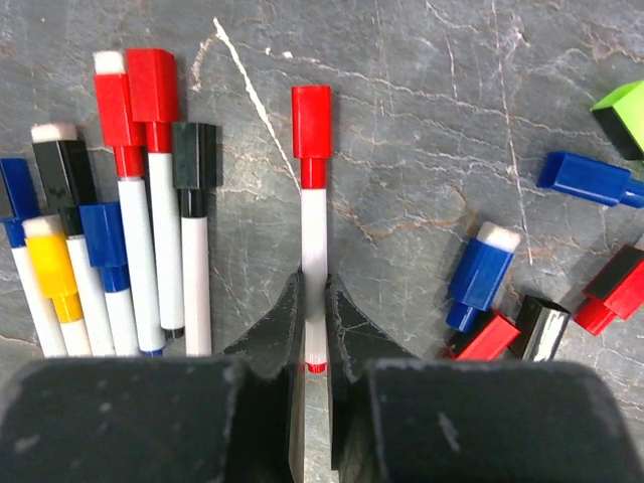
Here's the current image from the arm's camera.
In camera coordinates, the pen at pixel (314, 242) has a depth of 5.5 inches.
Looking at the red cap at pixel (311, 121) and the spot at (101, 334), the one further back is the spot at (101, 334).
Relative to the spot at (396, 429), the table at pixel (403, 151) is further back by 4.3 inches.
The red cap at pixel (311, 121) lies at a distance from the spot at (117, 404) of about 4.4 inches.
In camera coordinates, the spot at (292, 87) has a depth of 5.0 inches.
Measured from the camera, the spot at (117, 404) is 1.3 inches away.
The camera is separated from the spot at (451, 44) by 5.2 inches.
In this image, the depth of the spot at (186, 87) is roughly 5.6 inches.
